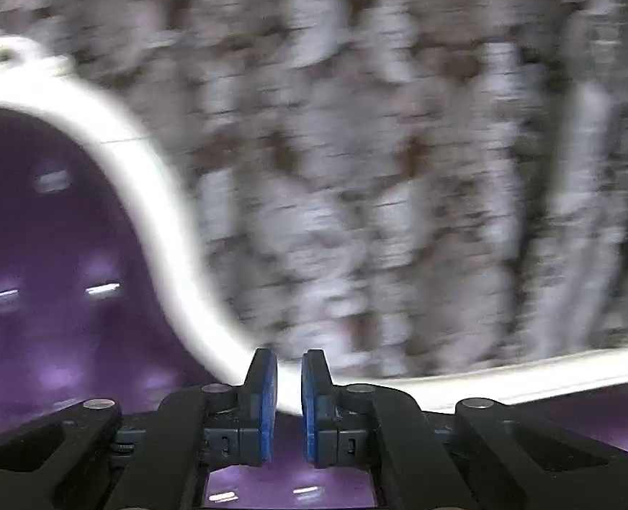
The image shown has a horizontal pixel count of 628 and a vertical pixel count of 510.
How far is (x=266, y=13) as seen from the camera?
48.1cm

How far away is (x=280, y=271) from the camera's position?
544 millimetres

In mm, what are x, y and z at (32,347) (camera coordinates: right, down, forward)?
(-260, 88, 446)

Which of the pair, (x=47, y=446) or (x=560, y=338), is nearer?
(x=47, y=446)

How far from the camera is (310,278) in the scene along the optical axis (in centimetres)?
54.3

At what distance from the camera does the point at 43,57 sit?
477mm

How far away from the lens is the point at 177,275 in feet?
1.730

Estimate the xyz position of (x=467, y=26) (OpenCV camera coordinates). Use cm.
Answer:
(15.2, -22.1, 47.6)

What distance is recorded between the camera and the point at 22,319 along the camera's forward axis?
441 millimetres

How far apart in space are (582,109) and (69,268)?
1.733 ft

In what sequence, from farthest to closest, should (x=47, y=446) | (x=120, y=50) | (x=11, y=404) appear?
(x=120, y=50), (x=11, y=404), (x=47, y=446)

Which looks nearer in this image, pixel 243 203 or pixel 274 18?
pixel 274 18

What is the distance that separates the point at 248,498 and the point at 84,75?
1.536 feet

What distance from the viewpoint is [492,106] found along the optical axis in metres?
0.502

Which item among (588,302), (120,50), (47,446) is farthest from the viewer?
(588,302)

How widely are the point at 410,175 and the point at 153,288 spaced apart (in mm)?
282

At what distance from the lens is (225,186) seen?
544 millimetres

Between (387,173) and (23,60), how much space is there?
15.59 inches

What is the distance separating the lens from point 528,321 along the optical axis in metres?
0.554

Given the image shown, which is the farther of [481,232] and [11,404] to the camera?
[481,232]

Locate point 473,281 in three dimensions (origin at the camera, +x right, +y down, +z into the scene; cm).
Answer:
(16.9, 2.9, 55.2)

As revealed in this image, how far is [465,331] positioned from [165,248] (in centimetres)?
32.9

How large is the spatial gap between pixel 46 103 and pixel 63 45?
0.065 meters
